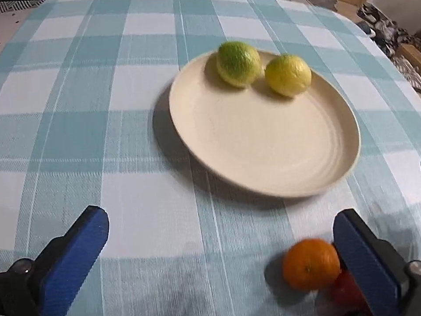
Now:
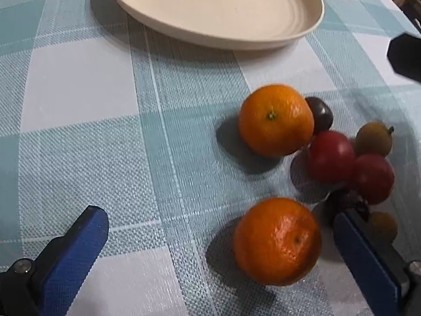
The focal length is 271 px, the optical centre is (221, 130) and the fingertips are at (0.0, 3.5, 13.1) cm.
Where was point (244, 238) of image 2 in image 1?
out of view
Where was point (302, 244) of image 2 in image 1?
out of view
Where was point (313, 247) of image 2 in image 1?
out of view
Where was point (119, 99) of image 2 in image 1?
[188, 240]
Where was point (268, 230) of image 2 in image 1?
out of view
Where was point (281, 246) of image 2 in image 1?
out of view
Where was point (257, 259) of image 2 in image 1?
out of view
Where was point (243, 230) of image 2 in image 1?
out of view
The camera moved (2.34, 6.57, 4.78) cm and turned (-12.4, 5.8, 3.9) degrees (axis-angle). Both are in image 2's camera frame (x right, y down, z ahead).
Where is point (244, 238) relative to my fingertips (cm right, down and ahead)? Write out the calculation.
Same point in image 1: out of view, so can't triangulate
Depth ≈ 12.0 cm
Right of the camera ≈ 1.1 cm
Down from the camera ≈ 5.1 cm
Offset = (right, down, depth) - fingertips = (1.1, 5.1, 12.0) - (0.0, 3.5, 13.1) = (1.1, 1.6, -1.1) cm
Between the fingers? maybe
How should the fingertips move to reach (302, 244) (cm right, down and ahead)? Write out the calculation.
Same point in image 1: out of view, so can't triangulate
Depth ≈ 11.5 cm
Right of the camera ≈ 3.8 cm
Down from the camera ≈ 5.3 cm
Offset = (right, down, depth) - fingertips = (3.8, 5.3, 11.5) - (0.0, 3.5, 13.1) = (3.8, 1.8, -1.6) cm
Between the fingers? maybe
